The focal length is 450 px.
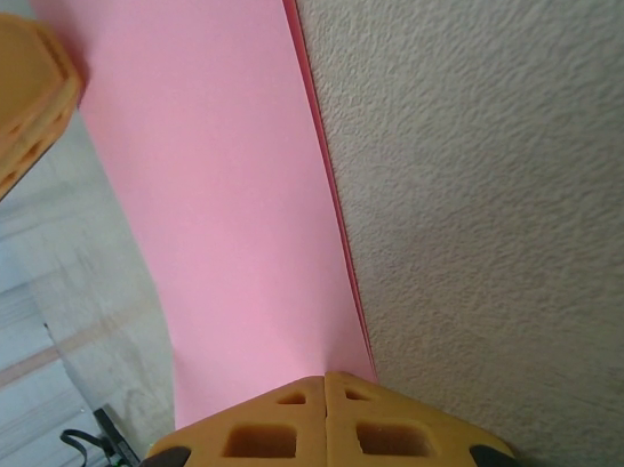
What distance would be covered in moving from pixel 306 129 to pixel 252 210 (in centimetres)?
2.6

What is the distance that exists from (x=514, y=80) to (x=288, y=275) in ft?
0.18

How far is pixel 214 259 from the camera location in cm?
10.8

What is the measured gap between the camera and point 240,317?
0.361 ft

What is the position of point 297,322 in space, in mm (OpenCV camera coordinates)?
(-3, 18, 90)

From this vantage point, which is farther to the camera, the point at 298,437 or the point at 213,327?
the point at 213,327

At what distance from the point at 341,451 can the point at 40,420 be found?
2.677 feet

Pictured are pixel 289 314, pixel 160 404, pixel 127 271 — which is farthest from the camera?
pixel 160 404

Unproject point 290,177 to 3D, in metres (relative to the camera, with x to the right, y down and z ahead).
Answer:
(-0.003, -0.009, 0.073)

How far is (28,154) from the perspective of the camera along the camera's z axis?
12.3 centimetres

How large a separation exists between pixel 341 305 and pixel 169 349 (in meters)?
0.12

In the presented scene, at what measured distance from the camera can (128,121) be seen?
0.371ft

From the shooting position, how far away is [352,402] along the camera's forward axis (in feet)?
0.25

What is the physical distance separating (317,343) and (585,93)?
65 mm

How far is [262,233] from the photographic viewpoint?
0.283ft

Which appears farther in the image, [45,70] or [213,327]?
[213,327]

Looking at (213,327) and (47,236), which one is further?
(47,236)

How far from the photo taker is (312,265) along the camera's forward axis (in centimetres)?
7.8

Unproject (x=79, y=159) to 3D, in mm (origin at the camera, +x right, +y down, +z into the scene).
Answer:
(-82, -26, 161)

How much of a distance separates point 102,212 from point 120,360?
0.15m

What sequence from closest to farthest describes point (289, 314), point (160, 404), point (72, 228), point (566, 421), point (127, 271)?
point (566, 421), point (289, 314), point (127, 271), point (72, 228), point (160, 404)

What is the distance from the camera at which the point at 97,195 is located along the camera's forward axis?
0.537 feet

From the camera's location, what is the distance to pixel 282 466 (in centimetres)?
5.9
